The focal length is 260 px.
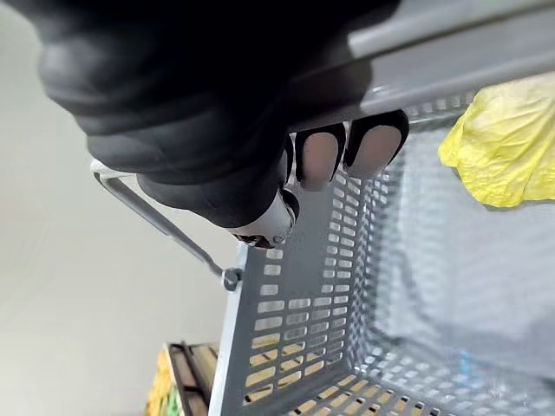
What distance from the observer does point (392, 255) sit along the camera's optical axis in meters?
0.303

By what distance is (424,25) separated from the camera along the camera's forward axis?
5.0cm

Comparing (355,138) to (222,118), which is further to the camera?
(355,138)

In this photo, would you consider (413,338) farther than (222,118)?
Yes

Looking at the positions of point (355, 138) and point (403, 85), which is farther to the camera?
point (355, 138)

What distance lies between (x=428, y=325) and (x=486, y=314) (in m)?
0.052

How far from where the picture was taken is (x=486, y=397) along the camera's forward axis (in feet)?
0.719

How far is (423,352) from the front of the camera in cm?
26.2

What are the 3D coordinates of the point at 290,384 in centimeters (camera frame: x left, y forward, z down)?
(-1.9, 24.4, 15.7)

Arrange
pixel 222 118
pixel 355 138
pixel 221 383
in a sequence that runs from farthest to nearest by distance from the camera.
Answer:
pixel 221 383, pixel 355 138, pixel 222 118

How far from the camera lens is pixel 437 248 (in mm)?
273

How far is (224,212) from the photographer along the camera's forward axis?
0.257ft

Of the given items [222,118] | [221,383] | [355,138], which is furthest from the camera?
[221,383]

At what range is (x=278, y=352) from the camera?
0.239 meters

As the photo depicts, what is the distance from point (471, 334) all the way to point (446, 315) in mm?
24

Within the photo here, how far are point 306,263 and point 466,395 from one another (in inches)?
7.15

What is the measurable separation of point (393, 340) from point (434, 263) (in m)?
0.094

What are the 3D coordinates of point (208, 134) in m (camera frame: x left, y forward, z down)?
(0.013, 0.054, -0.017)

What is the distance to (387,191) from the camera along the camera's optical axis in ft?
1.053

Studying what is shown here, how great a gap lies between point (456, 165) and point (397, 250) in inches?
4.17

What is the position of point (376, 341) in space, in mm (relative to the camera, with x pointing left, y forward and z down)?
(-119, 293, 140)

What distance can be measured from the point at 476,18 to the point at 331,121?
3.6 cm

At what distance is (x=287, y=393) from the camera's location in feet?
0.782
